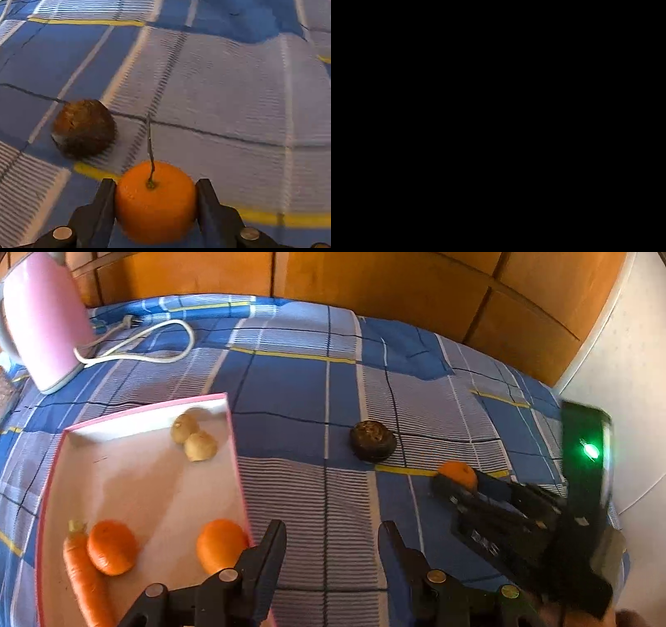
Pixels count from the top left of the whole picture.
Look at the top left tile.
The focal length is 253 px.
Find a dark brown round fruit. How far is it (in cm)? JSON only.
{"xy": [83, 127], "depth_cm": 14.6}
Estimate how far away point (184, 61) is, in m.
0.204
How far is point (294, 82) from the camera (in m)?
0.169
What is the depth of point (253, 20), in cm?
22.1
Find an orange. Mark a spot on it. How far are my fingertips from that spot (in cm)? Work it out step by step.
Where the fingertips would meet: at (157, 187), depth ≈ 12.9 cm
Orange: at (156, 206), depth ≈ 9.7 cm
Forward = object depth − fingertip depth = 9.7 − 12.9 = -3.2 cm
Right of the fingertips ≈ -0.1 cm
Down from the fingertips ≈ -0.1 cm
Total distance = √(forward² + right² + down²) = √((-3.2)² + (-0.1)² + (-0.1)²) = 3.2 cm
